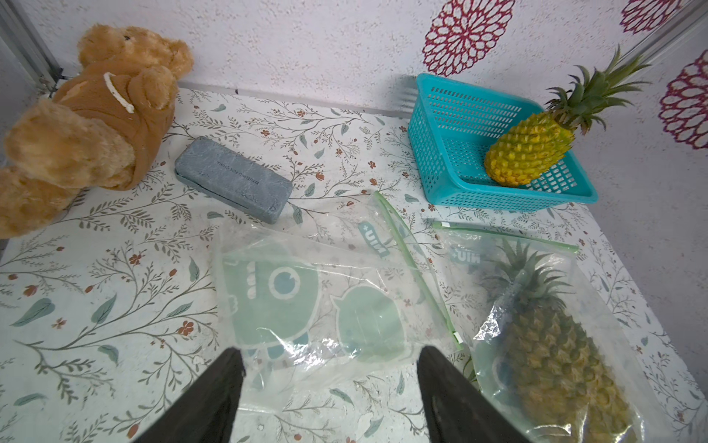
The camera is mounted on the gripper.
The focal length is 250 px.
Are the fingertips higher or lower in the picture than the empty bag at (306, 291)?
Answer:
lower
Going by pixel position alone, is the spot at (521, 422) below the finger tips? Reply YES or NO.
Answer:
YES
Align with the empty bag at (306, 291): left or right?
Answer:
left
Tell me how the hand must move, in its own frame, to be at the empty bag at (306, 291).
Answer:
43 mm left, then 154 mm down, then 206 mm forward
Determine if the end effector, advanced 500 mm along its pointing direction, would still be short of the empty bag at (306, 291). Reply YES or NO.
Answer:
NO
